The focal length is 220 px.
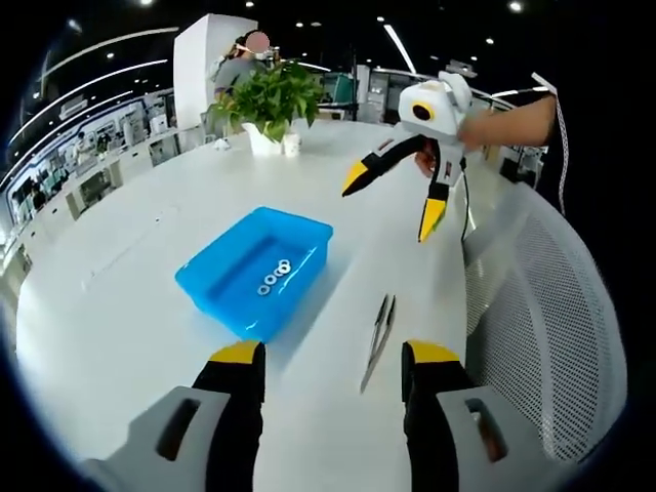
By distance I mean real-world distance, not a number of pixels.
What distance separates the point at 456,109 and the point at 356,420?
0.327m

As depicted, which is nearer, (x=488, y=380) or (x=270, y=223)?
(x=488, y=380)

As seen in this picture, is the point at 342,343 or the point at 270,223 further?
the point at 270,223

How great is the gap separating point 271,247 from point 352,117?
1793 millimetres

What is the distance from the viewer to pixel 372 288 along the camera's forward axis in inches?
10.36

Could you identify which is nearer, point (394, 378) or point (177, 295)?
point (394, 378)

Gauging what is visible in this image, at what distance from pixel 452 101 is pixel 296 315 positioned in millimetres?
296

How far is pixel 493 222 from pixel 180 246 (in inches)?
21.24

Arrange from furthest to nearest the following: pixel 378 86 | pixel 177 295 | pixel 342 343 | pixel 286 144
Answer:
1. pixel 378 86
2. pixel 286 144
3. pixel 177 295
4. pixel 342 343

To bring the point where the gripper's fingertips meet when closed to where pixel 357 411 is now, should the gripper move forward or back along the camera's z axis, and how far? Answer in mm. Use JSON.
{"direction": "forward", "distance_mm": 34}

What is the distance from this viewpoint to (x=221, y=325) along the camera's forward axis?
207 millimetres

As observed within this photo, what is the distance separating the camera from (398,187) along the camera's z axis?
0.514 metres

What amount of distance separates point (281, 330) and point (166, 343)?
14.2 cm

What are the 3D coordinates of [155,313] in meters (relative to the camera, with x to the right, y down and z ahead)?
(-0.229, 0.086, 0.201)

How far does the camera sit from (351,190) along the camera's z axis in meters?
0.269

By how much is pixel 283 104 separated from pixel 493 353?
741 millimetres

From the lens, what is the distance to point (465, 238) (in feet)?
1.166

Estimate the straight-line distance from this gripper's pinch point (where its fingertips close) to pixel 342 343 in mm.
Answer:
98

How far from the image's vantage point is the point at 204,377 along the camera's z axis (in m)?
0.065

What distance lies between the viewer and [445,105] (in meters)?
0.166

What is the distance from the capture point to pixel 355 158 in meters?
0.689

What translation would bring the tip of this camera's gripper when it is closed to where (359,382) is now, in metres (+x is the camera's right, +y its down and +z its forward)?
(0.022, 0.068, 0.056)

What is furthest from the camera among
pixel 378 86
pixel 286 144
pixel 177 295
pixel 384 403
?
pixel 378 86

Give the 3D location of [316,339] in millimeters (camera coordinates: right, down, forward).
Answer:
(-16, 95, 207)

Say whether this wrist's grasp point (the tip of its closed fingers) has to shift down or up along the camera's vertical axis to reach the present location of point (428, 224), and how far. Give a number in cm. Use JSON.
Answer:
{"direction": "up", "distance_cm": 8.3}

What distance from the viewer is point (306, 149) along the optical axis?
759 mm

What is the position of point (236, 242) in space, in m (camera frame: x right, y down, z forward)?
(-0.128, -0.006, 0.270)
